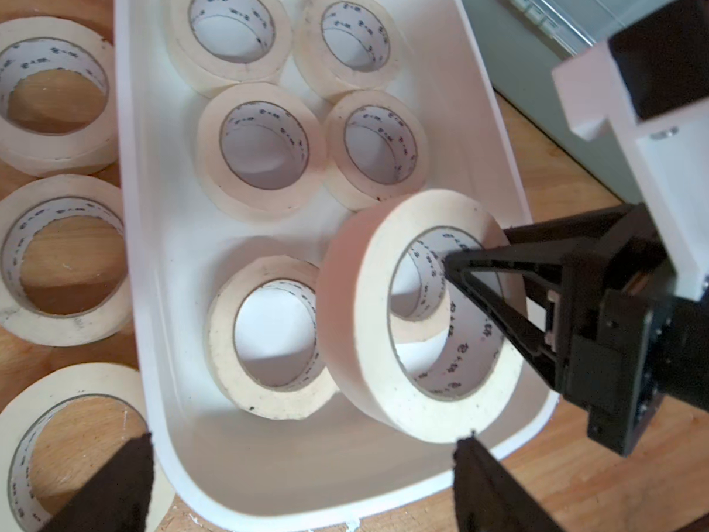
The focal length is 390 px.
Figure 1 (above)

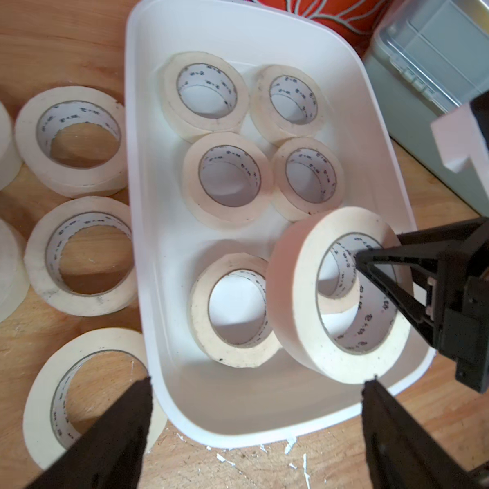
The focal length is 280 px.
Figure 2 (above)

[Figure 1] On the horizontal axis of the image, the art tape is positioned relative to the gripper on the left.
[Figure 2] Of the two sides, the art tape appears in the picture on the left.
